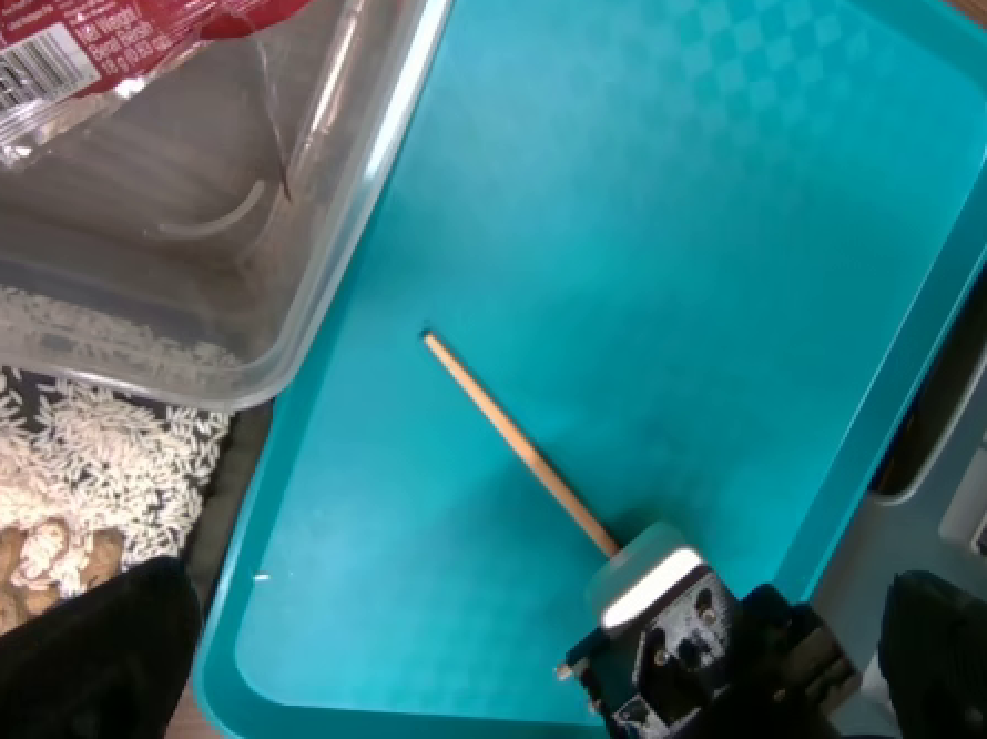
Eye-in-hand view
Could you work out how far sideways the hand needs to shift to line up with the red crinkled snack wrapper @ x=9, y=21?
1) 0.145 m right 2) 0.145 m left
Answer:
2
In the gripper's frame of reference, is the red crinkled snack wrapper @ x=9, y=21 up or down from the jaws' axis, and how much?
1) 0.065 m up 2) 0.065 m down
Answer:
1
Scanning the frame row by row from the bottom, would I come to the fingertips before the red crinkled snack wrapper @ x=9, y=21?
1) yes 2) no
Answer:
1
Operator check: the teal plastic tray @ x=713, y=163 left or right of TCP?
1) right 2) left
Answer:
1
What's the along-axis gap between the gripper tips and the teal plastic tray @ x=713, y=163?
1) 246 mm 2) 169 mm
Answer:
1
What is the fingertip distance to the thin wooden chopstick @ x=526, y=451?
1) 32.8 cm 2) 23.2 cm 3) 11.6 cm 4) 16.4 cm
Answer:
2
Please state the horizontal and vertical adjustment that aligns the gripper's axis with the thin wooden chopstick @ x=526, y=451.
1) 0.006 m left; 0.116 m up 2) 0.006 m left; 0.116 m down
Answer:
2
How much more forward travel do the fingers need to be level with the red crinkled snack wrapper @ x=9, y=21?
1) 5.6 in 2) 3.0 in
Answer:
1
